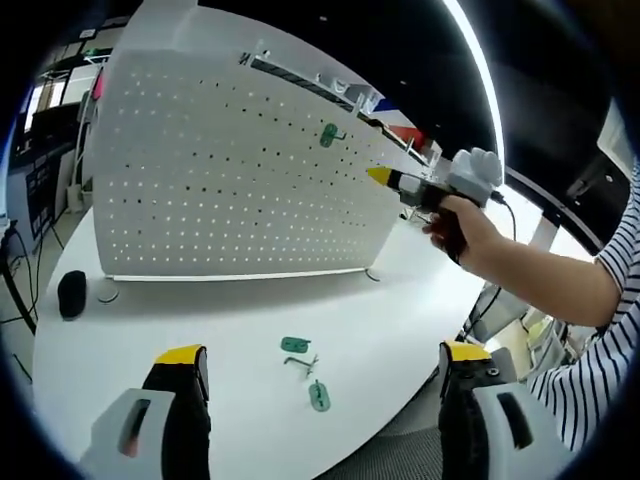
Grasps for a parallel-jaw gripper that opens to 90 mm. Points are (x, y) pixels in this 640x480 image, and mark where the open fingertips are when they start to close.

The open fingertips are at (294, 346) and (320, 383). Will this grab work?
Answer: No

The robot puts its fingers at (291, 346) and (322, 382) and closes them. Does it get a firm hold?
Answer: No

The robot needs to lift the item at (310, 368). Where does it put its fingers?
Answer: [[293, 380], [317, 350]]

